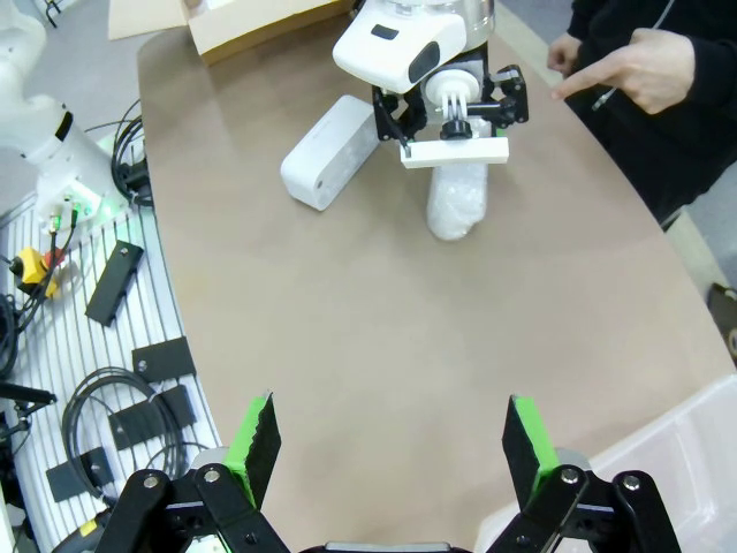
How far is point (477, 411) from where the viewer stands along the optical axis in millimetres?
401

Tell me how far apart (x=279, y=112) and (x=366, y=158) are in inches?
6.36

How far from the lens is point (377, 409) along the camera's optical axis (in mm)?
410

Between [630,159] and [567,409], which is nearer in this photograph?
[567,409]

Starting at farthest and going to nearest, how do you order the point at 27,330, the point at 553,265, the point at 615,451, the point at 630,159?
the point at 27,330
the point at 630,159
the point at 553,265
the point at 615,451

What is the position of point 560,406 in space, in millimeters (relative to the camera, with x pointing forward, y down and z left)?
(395, 128, -202)

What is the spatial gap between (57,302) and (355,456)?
646mm

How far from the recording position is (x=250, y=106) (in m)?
0.57

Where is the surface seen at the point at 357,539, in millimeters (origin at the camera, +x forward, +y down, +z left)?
(363, 254, 11)

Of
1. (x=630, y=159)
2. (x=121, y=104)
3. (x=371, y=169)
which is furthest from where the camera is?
(x=121, y=104)

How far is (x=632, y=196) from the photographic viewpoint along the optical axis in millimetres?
474

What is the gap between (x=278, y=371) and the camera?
42.9cm

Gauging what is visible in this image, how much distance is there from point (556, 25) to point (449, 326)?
2.21 metres

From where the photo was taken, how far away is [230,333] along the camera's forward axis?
1.468 feet

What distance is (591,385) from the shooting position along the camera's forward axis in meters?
0.40

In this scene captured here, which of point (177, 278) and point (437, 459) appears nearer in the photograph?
point (437, 459)

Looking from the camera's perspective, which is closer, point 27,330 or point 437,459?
point 437,459

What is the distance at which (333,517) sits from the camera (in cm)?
37.3

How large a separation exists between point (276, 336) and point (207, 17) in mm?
478

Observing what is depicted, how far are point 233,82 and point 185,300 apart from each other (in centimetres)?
36.5

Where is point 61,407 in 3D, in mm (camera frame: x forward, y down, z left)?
(568, 214, 539)

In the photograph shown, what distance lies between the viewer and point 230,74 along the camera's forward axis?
598 mm

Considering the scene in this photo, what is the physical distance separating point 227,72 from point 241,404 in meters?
0.52
